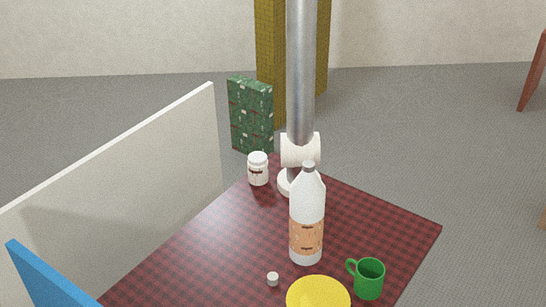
Prompt: Find the distance between the bottle located at (306,215) and the cylinder located at (272,278). Report lengths in m. Tell me briefly.
Response: approx 0.19 m

Prompt: Is the jar located at (258,168) in front of the bottle located at (306,215), as seen from the camera?
Response: No.

Prompt: Is it the spot at (545,285) or the mug located at (368,271) that's farther from the camera? Tell me briefly.
Response: The spot at (545,285) is the more distant one.

Prompt: Depth of the cylinder located at (272,278) from the viewer? Report lengths in m. Tell me briefly.
Response: Its depth is about 1.28 m.

Prompt: How far away from the viewer does the spot at (298,239) sit? Report lengths in m. Tell me briefly.
Response: 1.29 m from the camera.

Prompt: Which lies at the greater depth: the spot at (58,228) or the spot at (405,298)? Tell me briefly.
Response: the spot at (405,298)

Prompt: From where this photo was taken, how far away is the spot at (170,306)? Report lengths in m. Tell me briefly.
Response: Close to 1.25 m.

